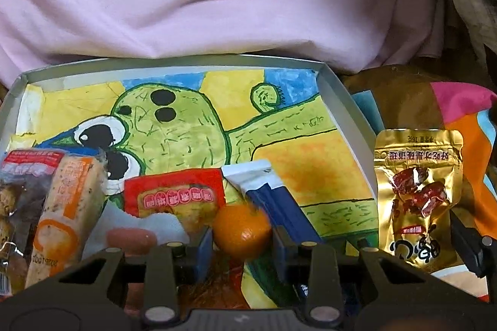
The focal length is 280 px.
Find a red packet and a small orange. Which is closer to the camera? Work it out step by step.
Red packet: at (172, 193), depth ≈ 20.4 cm
Small orange: at (243, 229), depth ≈ 14.0 cm
Depths: 14.0 < 20.4
Answer: small orange
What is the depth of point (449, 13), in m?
0.30
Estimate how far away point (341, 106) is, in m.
0.29
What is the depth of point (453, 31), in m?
0.31
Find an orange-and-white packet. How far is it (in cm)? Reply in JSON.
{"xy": [63, 205], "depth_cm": 15.6}
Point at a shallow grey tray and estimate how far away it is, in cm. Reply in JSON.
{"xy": [349, 114], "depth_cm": 28.3}
